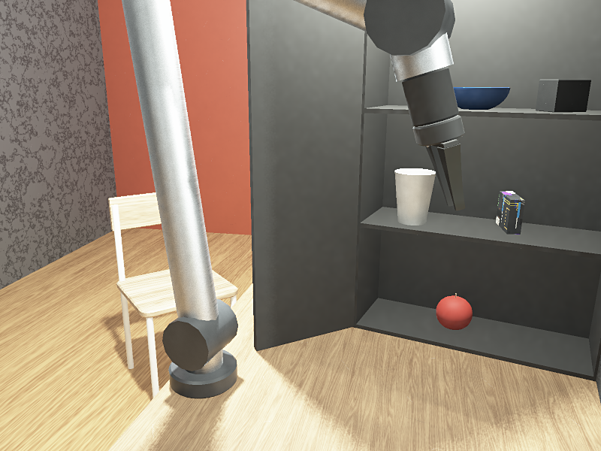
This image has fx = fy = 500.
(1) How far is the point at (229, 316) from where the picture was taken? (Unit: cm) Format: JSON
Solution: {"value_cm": 93.5}
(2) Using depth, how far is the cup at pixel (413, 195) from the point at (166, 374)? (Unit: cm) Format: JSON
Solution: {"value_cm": 179.9}
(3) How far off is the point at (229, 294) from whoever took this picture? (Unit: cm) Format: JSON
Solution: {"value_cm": 221.7}
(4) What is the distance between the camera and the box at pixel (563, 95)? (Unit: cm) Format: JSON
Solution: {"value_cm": 90.9}
